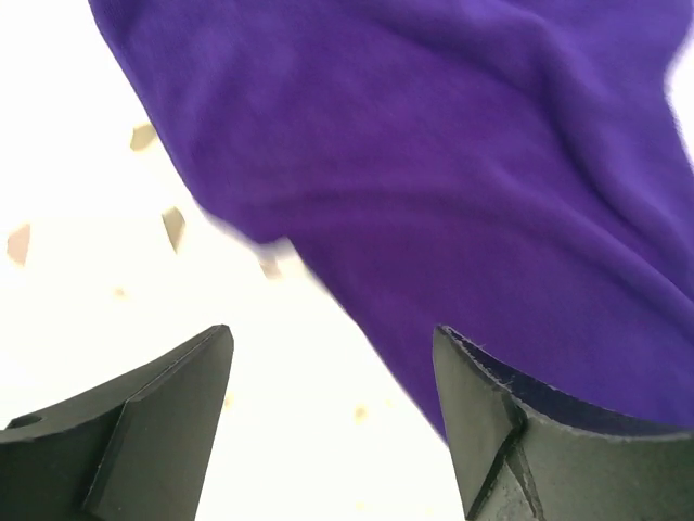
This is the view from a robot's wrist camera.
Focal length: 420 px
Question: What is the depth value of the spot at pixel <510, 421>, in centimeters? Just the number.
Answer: 7.9

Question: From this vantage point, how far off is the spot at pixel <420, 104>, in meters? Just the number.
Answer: 0.218

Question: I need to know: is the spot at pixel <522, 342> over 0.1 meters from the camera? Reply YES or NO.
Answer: YES

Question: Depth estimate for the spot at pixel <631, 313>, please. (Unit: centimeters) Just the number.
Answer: 25.5

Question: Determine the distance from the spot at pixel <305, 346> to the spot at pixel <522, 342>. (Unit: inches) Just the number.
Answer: 5.0

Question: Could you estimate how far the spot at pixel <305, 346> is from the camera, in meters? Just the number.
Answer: 0.233

